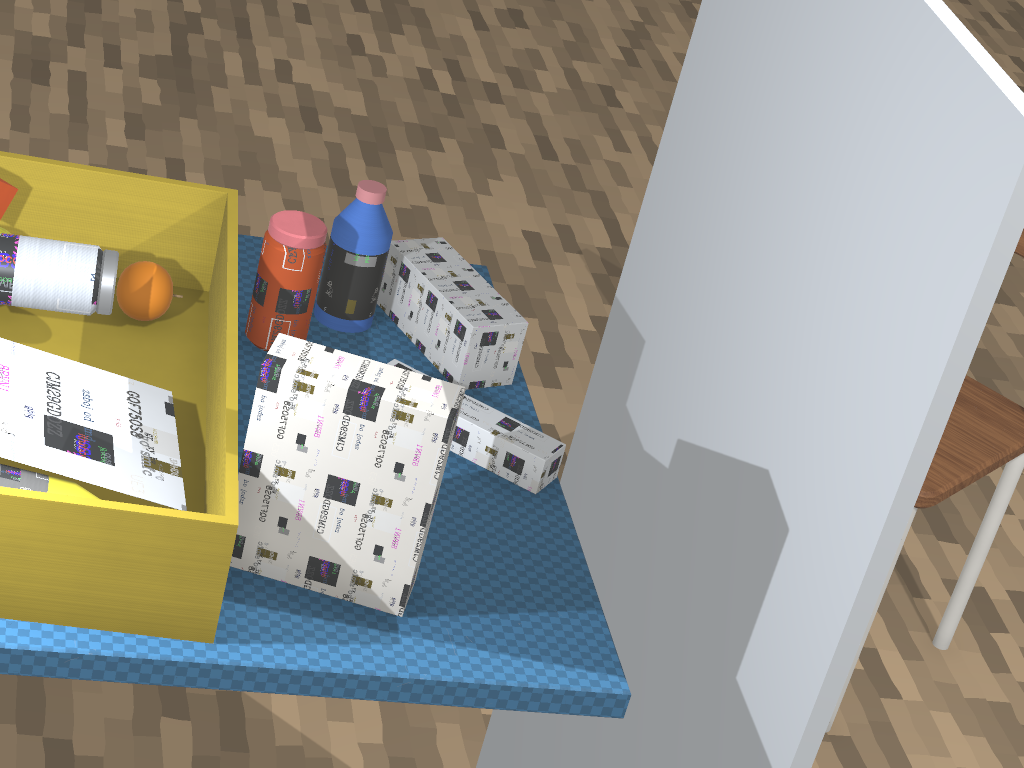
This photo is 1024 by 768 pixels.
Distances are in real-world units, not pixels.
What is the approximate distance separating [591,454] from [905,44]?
844 mm

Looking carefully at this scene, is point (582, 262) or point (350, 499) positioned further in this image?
point (582, 262)

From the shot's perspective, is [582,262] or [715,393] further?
[582,262]

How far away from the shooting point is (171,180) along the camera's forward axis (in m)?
2.233

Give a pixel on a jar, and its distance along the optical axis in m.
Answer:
(56, 275), 2.062 m

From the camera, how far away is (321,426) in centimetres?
181.5

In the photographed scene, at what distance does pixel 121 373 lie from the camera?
2117 mm

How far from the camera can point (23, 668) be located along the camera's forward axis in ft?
5.741

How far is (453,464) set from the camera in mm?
2123

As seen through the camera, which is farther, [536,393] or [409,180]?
[409,180]

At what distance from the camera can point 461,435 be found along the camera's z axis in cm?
213.0

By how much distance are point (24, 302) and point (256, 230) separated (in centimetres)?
236.4

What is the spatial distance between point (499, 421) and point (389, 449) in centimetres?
33.2

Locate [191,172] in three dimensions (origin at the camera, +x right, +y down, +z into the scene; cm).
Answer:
(-67.0, -44.2, 458.1)

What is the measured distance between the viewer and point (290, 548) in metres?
1.877

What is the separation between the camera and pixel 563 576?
6.572ft

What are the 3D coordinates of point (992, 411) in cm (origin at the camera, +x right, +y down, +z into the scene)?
(76.2, 4.4, 347.6)

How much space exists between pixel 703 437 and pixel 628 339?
0.293 meters
